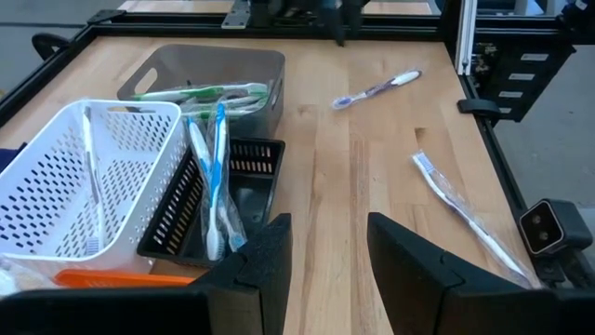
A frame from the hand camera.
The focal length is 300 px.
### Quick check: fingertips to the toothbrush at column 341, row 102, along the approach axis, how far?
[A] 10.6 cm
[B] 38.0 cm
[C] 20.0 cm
[B] 38.0 cm

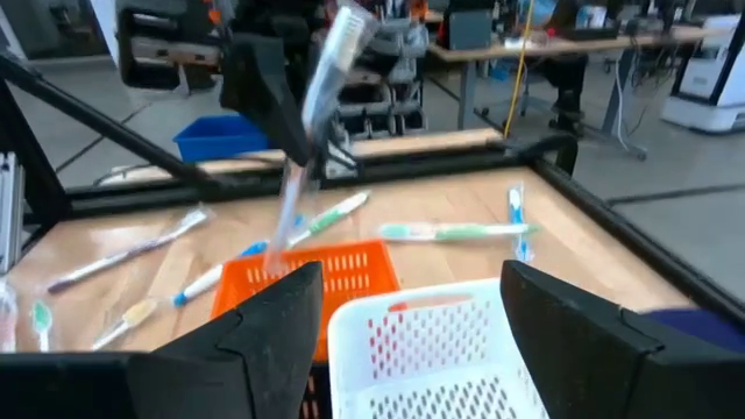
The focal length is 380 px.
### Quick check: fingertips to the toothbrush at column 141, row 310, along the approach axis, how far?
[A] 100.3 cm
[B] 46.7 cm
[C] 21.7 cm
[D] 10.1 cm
[C] 21.7 cm

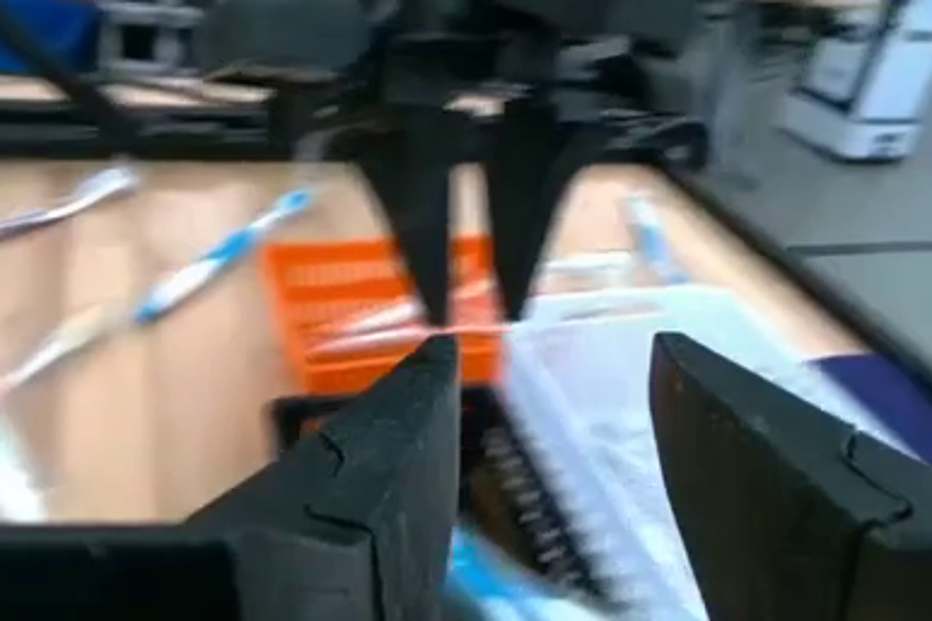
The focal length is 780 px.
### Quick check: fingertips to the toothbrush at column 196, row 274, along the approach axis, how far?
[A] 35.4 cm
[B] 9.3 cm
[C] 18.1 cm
[A] 35.4 cm

